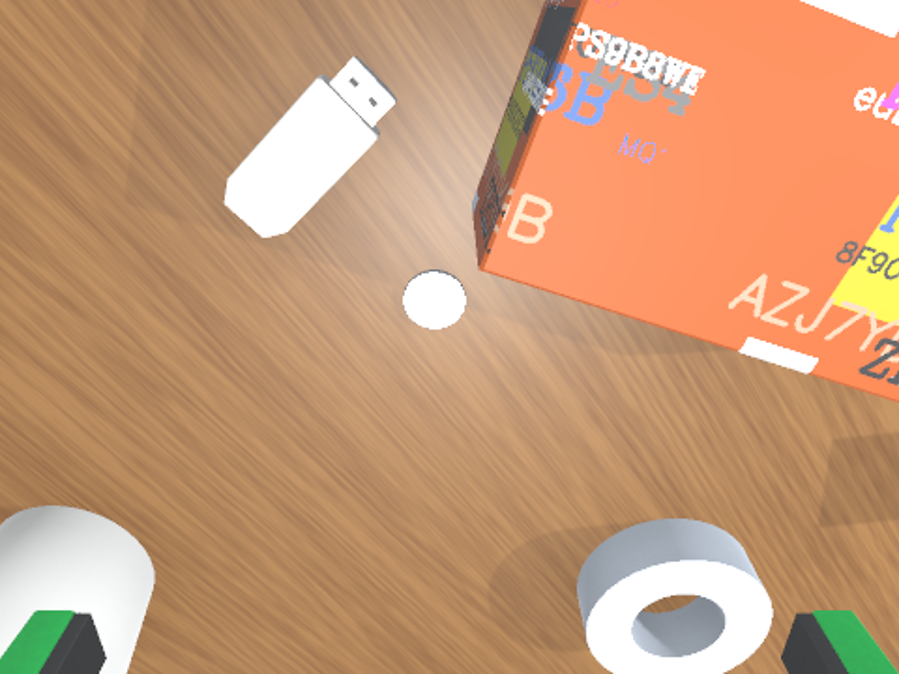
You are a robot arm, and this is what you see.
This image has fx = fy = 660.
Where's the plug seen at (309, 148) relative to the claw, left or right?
left
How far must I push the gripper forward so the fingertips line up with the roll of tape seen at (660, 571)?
9.1cm
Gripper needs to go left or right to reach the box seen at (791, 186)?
right
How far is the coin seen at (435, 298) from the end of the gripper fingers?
10.8cm
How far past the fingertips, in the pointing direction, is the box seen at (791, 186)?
6.0cm
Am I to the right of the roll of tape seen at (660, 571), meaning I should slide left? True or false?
false
